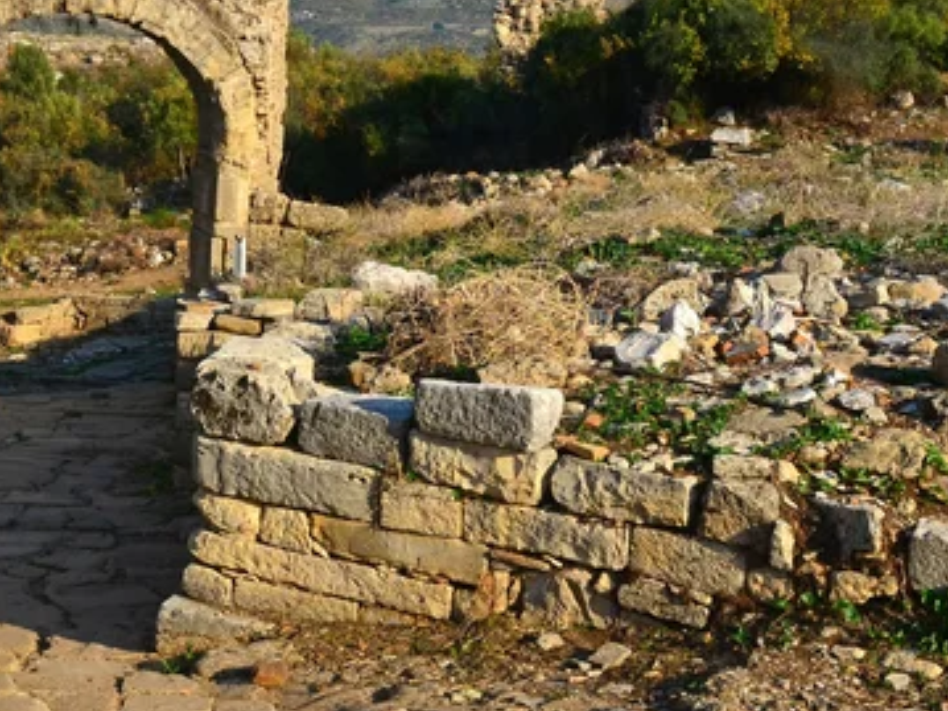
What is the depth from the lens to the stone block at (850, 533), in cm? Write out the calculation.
Edges: (816, 514), (885, 514)
Actual span parallel to the image plane ≈ 21.3 cm
Apparent span = 885 - 816 = 69 px
Focal length ≈ 1560 px
Distance = focal length · actual span / apparent span = 1560 · 21.3 / 69 = 481.6 cm
